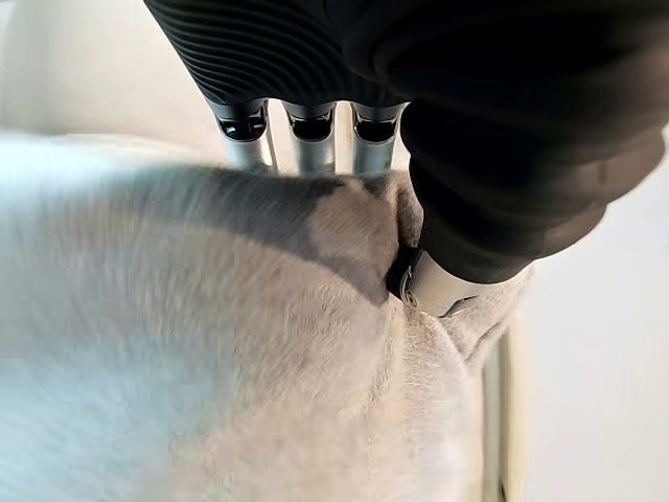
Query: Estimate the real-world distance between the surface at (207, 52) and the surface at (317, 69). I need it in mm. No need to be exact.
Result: Approximately 23 millimeters.
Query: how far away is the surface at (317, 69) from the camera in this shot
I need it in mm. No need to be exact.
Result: Approximately 61 millimeters.
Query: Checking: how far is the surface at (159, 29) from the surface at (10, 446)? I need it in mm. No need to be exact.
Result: Approximately 356 millimeters.
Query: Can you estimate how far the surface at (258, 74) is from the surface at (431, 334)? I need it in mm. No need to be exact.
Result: Approximately 86 millimeters.
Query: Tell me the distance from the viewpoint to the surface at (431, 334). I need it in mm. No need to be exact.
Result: Approximately 106 millimeters.
